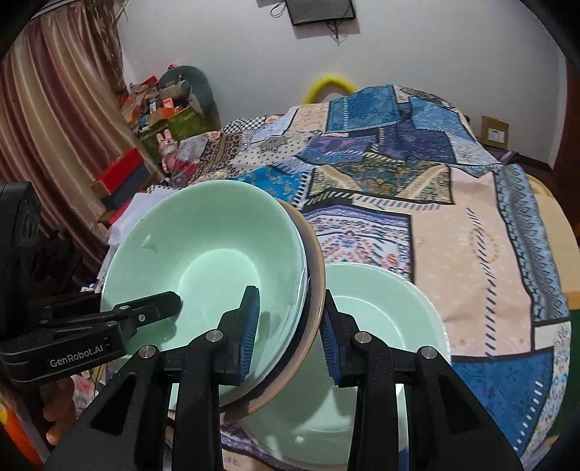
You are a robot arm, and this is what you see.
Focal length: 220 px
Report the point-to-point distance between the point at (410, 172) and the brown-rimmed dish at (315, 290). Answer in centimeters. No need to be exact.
31 cm

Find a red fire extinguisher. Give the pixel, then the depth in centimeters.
This image doesn't seem to have a red fire extinguisher in it.

